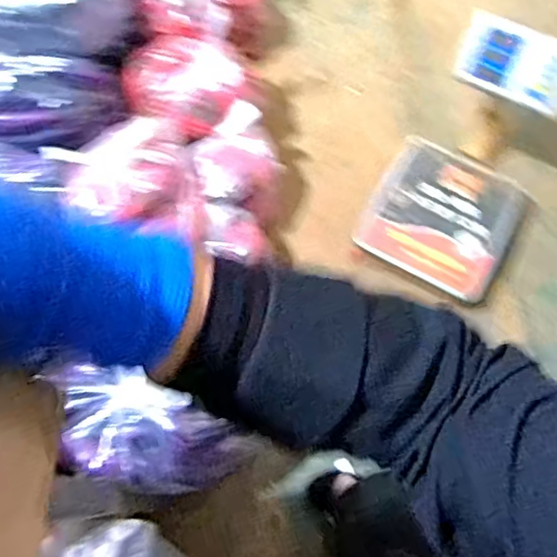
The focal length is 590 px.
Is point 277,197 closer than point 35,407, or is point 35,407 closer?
point 35,407

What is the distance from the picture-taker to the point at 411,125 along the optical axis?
4.768 ft

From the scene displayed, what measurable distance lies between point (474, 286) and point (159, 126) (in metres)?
0.728

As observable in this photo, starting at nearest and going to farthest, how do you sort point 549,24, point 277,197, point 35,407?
point 35,407, point 277,197, point 549,24

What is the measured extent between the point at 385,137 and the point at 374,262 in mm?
350

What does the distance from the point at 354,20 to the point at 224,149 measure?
23.48 inches

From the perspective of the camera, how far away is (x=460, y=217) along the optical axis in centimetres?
128.7

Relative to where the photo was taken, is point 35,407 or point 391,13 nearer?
point 35,407

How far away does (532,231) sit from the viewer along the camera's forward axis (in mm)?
1314

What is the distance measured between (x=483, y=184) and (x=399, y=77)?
38.3cm

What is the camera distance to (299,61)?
1588 mm

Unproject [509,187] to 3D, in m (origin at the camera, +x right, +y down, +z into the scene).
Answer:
(0.535, -0.214, 1.324)

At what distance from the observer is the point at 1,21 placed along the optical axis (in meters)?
1.239

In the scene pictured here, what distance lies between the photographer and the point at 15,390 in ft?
0.743

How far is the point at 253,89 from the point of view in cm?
133.0

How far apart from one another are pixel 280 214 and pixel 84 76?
543mm

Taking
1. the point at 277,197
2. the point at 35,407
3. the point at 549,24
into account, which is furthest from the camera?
the point at 549,24

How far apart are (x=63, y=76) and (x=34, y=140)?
0.521 feet

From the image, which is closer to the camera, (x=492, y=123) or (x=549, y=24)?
(x=492, y=123)

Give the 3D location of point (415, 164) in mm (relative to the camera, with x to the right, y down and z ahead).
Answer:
(320, -269, 1337)

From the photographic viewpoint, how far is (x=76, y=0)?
47.29 inches

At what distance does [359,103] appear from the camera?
4.748ft

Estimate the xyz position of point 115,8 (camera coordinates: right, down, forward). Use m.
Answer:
(-0.357, -0.598, 1.256)
